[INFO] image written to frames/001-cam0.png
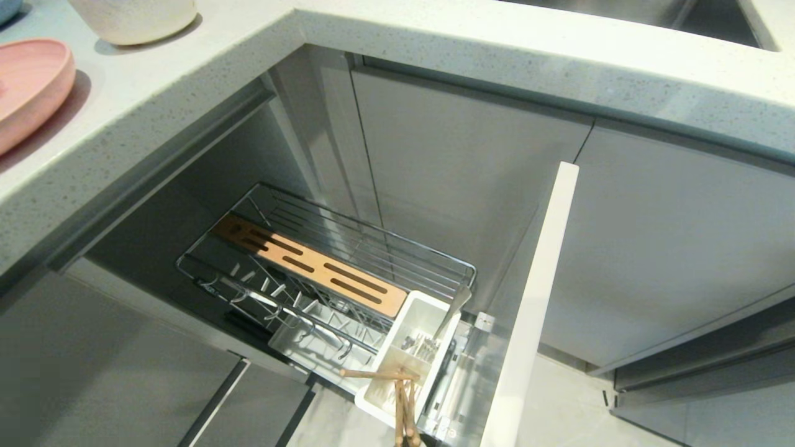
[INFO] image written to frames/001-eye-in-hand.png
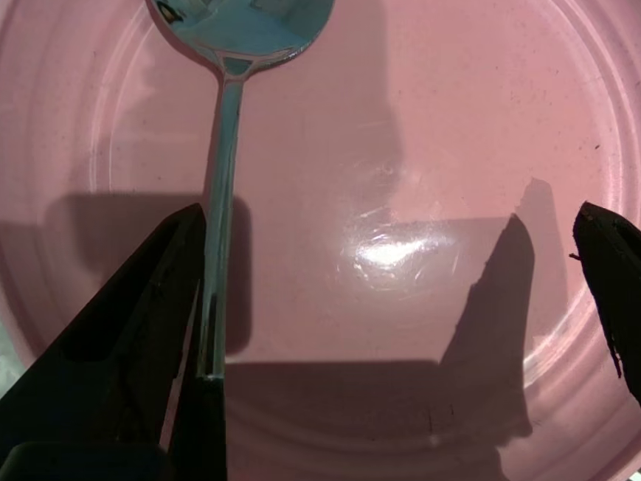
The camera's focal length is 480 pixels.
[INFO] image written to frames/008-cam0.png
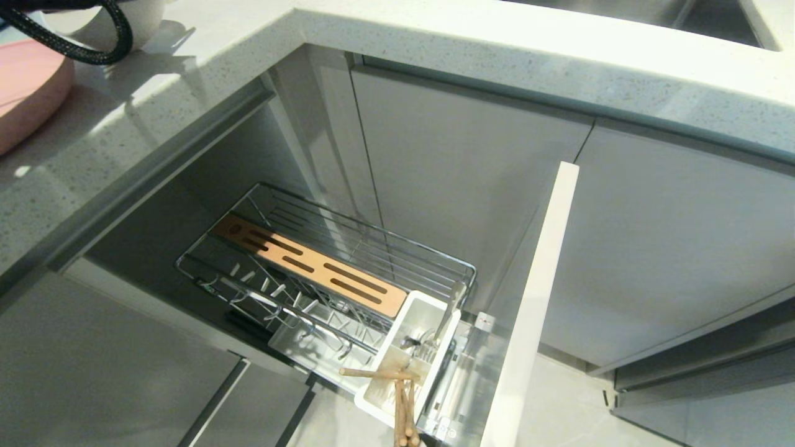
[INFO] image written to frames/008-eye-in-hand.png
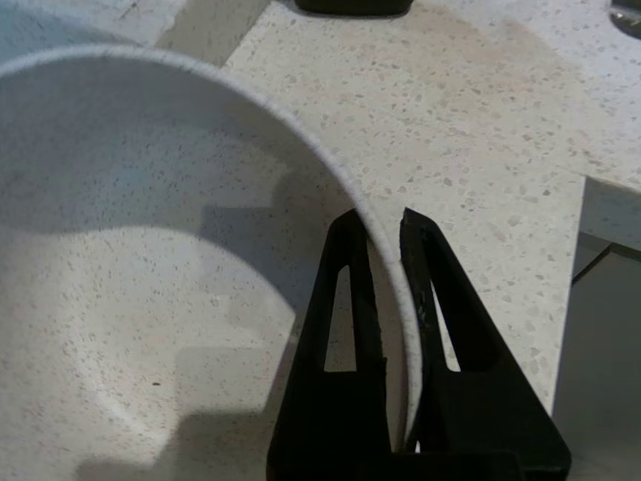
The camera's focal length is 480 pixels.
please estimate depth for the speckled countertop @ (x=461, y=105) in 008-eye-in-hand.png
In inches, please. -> 8.7 in
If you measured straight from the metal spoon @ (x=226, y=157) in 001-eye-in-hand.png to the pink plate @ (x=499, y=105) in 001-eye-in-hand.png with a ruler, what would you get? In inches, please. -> 3.2 in
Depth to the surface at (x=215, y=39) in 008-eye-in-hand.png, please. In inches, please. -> 8.6 in
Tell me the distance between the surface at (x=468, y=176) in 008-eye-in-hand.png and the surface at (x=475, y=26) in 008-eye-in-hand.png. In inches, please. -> 3.9 in
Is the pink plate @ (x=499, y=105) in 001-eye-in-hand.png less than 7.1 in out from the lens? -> Yes
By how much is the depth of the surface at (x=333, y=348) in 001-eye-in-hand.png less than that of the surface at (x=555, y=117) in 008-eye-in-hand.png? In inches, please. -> 3.3 in
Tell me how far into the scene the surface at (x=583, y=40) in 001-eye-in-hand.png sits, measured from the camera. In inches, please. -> 5.5 in
